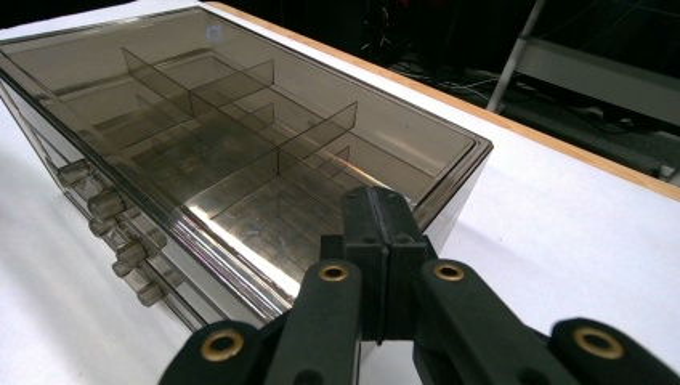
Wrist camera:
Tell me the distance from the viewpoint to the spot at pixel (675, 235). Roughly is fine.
0.28m
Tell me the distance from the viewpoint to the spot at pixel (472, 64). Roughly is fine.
1.95m
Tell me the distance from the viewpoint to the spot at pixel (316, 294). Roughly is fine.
0.06m
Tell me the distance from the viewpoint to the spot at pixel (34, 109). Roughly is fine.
0.15m
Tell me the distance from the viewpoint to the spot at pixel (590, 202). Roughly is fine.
0.30m
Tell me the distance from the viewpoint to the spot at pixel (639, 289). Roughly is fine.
0.24m
